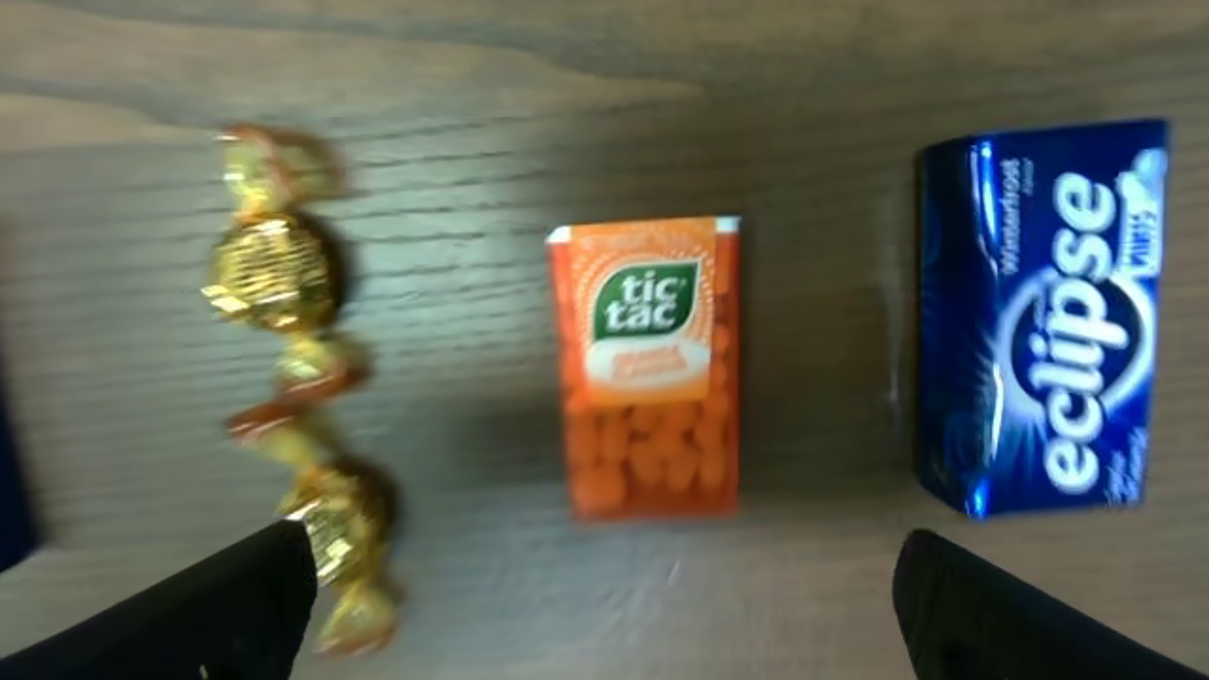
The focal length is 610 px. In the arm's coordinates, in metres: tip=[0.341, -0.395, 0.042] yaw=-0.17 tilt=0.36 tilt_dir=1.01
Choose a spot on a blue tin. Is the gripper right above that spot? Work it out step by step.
Blue tin: pixel (1039, 197)
Going straight down, the gripper lands at: (581, 489)
Offset right in the picture ≈ 0.084 m
Offset up in the picture ≈ 0.060 m
Picture right, in the arm's axes = (cos(yaw), sin(yaw)) = (cos(-0.17), sin(-0.17)) = (0.986, -0.169)
Picture up, in the arm's axes = (-sin(yaw), cos(yaw)) = (0.169, 0.986)
Move = offset right * picture right + offset up * picture up = 0.084 * (0.986, -0.169) + 0.060 * (0.169, 0.986) = (0.093, 0.045) m
Goal = tip + move = (0.341, -0.395) + (0.093, 0.045) = (0.434, -0.350) m
Length of the move = sqrt(0.093^2 + 0.045^2) = 0.103 m
Lined up (within 0.02 m)? 0.103 >= 0.02, so no
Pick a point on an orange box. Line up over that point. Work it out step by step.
Orange box: pixel (645, 272)
Going straight down, the gripper lands at: (581, 489)
Offset right in the picture ≈ 0.013 m
Offset up in the picture ≈ 0.045 m
Picture right, in the arm's axes = (cos(yaw), sin(yaw)) = (cos(-0.17), sin(-0.17)) = (0.986, -0.169)
Picture up, in the arm's axes = (-sin(yaw), cos(yaw)) = (0.169, 0.986)
Move = offset right * picture right + offset up * picture up = 0.013 * (0.986, -0.169) + 0.045 * (0.169, 0.986) = (0.020, 0.042) m
Goal = tip + move = (0.341, -0.395) + (0.020, 0.042) = (0.361, -0.353) m
Length of the move = sqrt(0.020^2 + 0.042^2) = 0.047 m
Lined up before the move (within 0.02 m)? 0.047 >= 0.02, so no
